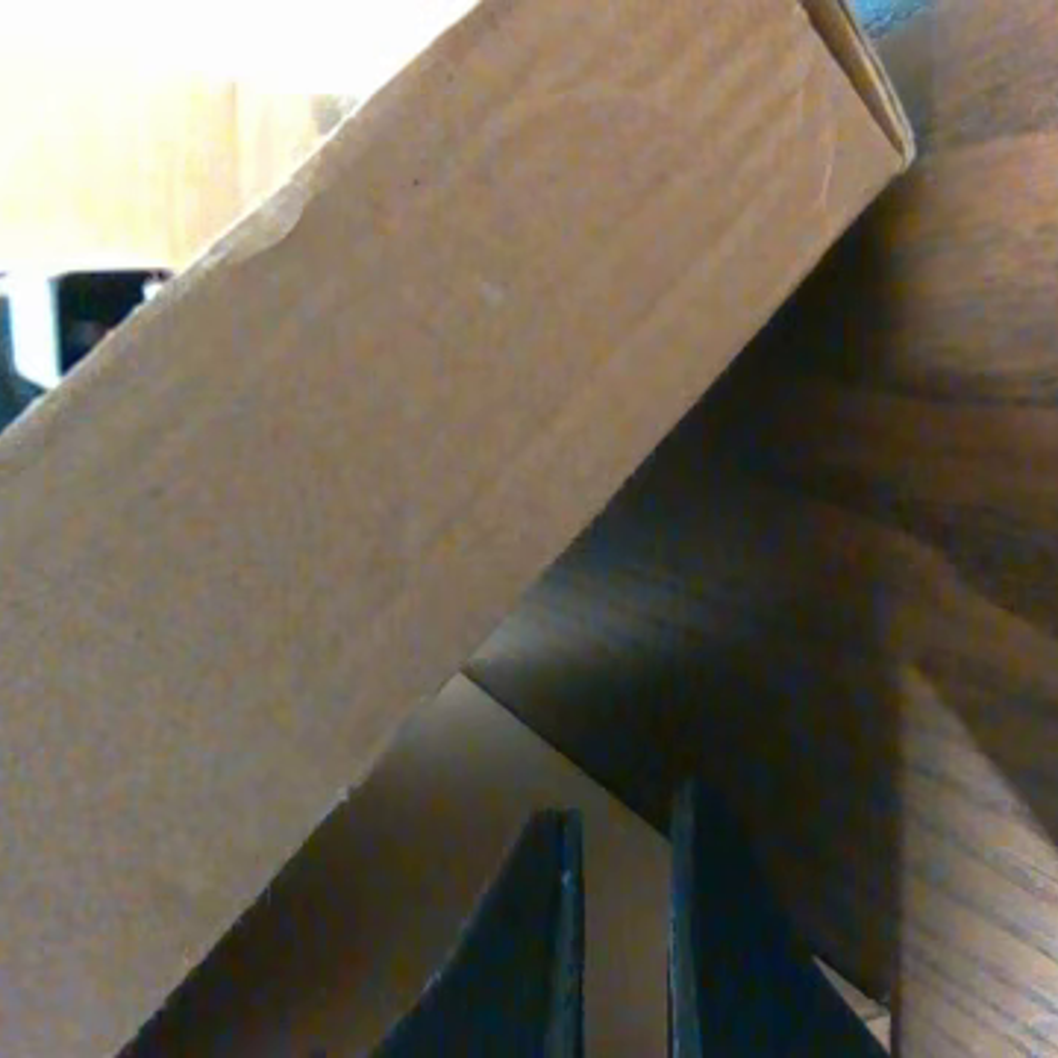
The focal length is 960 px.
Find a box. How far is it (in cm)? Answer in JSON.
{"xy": [16, 768], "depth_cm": 6.4}
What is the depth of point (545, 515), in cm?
8.3
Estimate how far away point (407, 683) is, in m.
0.079
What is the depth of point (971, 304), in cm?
9.5
